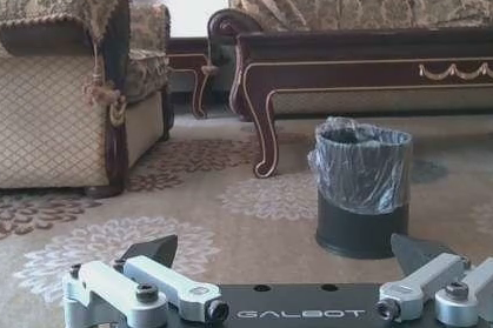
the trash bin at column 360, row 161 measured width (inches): 8.0
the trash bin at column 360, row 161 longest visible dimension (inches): 13.0
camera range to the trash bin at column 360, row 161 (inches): 38.8
